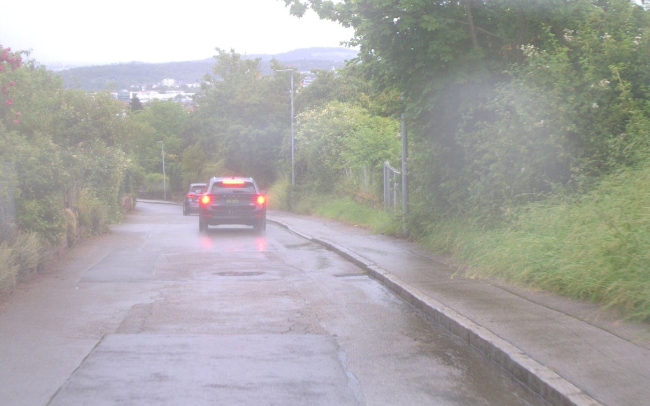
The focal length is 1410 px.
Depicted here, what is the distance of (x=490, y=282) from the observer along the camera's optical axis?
16.5 meters

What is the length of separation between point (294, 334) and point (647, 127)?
7781 mm

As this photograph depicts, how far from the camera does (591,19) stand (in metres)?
21.4

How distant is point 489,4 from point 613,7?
2.07 meters

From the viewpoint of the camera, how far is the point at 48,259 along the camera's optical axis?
19163 millimetres

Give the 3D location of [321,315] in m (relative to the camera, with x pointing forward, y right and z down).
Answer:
(14.75, -0.04, 1.17)

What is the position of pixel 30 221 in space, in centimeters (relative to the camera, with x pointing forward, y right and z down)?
(1953, -407, 25)

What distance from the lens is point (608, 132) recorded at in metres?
19.6

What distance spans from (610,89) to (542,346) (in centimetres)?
959

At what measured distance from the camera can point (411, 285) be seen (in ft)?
54.1

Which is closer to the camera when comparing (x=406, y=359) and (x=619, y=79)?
(x=406, y=359)

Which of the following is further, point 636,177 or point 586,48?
point 586,48

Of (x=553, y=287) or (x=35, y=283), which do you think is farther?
(x=35, y=283)

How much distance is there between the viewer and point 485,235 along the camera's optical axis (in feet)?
65.2

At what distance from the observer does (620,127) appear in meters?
19.6

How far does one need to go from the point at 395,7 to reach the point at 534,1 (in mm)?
2356

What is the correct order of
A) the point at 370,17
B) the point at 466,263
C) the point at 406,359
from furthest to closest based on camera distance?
the point at 370,17, the point at 466,263, the point at 406,359

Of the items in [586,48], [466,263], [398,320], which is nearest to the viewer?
[398,320]

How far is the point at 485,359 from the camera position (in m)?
11.1

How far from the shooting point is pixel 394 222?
1250 inches

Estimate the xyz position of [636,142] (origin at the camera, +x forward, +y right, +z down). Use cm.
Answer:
(1941, 430, -84)

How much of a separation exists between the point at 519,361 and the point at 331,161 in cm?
4408

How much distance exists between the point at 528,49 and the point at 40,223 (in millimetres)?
8575
